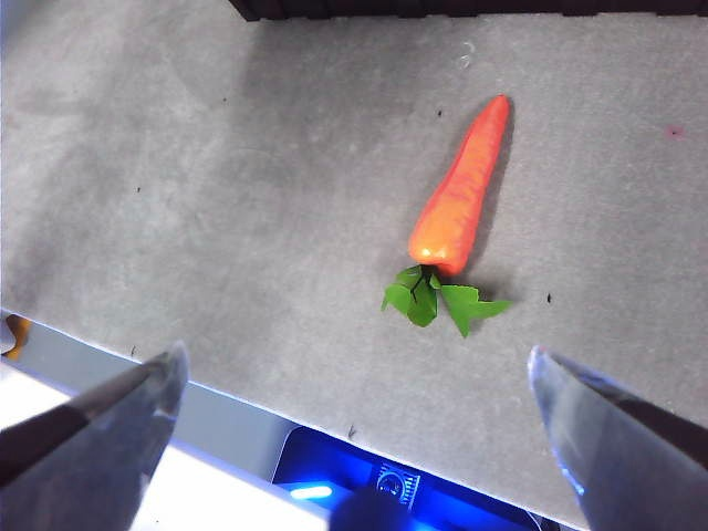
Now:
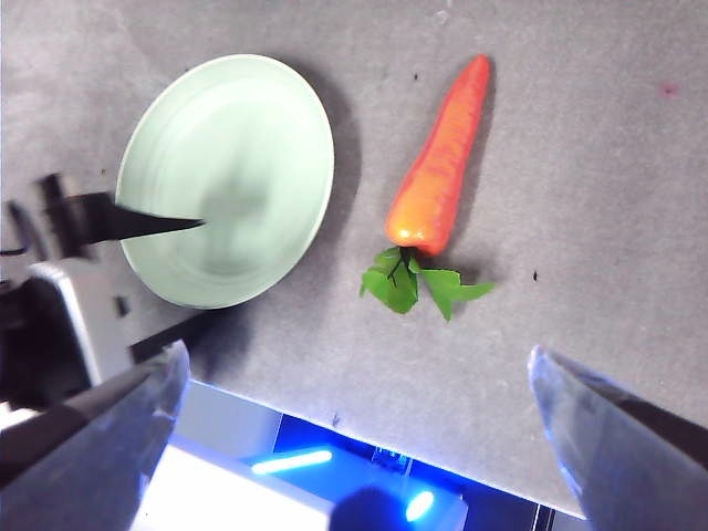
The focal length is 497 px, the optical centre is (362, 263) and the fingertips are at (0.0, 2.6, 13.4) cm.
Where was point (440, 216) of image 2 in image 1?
[460, 237]
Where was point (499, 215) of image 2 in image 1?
[516, 240]
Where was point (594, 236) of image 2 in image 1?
[605, 262]
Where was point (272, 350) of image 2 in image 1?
[292, 362]
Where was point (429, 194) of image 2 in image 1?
[451, 216]
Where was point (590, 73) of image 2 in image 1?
[601, 115]
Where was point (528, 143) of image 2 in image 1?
[543, 175]
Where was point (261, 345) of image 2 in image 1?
[282, 357]
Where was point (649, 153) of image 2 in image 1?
[657, 188]
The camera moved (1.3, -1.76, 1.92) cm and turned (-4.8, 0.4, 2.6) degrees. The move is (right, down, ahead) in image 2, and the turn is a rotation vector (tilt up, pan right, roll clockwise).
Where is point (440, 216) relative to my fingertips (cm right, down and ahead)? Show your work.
Match in image 1: (460, 237)
Lens distortion: small
Corrected for the turn = (460, 237) rotated by (4.8, -0.4, -2.6) degrees = (455, 191)
Disparity in y = 191 - 216 = -25 px
Pixels from centre = 191 - 263 = -72 px
Depth = (focal length * move down - pixels from centre * move ahead) / disparity = (497 * (-1.76) - (-72) * 1.92) / (-25) = (-874.72 - (-138.24)) / (-25) = -736.48 / (-25) = 29.5 cm
Right of the camera = (x - centre x) * depth / focal length = (440 - 362) * 29.5 / 497 = 4.6 cm
Down from the camera = (y - centre y) * depth / focal length = (216 - 263) * 29.5 / 497 = -2.8 cm
From the fingertips = (right, down, depth) - fingertips = (4.6, -2.8, 29.5) - (0.0, 2.6, 13.4) = (4.6, -5.4, 16.1) cm
Would the fingertips close on that exact spot? no
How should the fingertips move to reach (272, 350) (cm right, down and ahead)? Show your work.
Match in image 1: (292, 362)
Lens distortion: small
Corrected for the turn = (292, 362) rotated by (4.8, -0.4, -2.6) degrees = (293, 323)
Disparity in y = 323 - 350 = -27 px
Pixels from centre = 323 - 263 = 60 px
Depth = (focal length * move down - pixels from centre * move ahead) / disparity = (497 * (-1.76) - 60 * 1.92) / (-27) = (-874.72 - 115.2) / (-27) = -989.92 / (-27) = 36.7 cm
Right of the camera = (x - centre x) * depth / focal length = (272 - 362) * 36.7 / 497 = -6.6 cm
Down from the camera = (y - centre y) * depth / focal length = (350 - 263) * 36.7 / 497 = 6.4 cm
From the fingertips = (right, down, depth) - fingertips = (-6.6, 6.4, 36.7) - (0.0, 2.6, 13.4) = (-6.6, 3.8, 23.3) cm
Would the fingertips close on that exact spot? no
